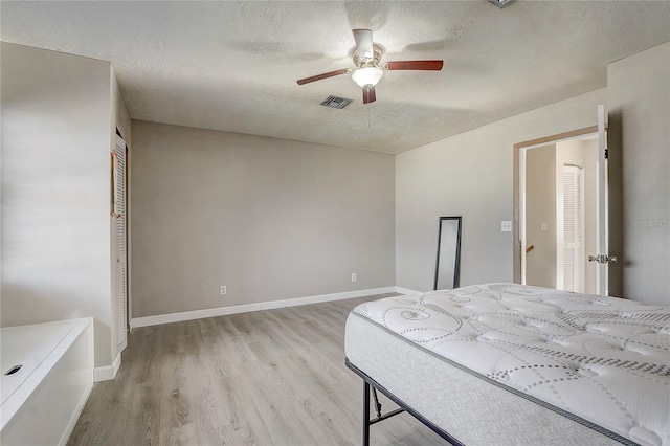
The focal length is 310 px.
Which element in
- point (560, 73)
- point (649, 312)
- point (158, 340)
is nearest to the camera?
point (649, 312)

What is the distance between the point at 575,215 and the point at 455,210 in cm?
194

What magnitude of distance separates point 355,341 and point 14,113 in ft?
9.20

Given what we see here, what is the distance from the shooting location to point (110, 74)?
8.00 feet

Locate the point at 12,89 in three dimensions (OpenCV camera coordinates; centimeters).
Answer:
(-228, -94, 220)

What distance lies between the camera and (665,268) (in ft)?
6.98

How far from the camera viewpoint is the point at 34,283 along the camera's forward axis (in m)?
2.23

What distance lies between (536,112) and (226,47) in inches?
125

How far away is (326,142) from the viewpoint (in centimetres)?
481

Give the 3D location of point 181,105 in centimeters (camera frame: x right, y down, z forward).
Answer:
(-162, -124, 329)

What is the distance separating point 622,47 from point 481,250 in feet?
8.00

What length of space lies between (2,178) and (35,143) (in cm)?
31

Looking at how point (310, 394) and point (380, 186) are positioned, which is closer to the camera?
point (310, 394)

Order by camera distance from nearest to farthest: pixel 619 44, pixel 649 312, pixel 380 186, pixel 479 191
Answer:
1. pixel 649 312
2. pixel 619 44
3. pixel 479 191
4. pixel 380 186

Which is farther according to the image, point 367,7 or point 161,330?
point 161,330

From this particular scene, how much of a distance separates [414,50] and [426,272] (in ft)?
11.2

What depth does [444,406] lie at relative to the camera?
989 millimetres

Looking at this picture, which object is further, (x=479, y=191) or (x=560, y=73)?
(x=479, y=191)

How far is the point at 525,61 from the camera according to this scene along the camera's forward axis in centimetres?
238

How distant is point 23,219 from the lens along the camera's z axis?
221 cm

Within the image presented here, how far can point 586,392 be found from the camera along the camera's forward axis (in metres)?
0.74

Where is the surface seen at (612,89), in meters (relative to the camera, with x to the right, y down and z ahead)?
(2.15, -1.03, 2.41)

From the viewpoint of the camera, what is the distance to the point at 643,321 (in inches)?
49.4
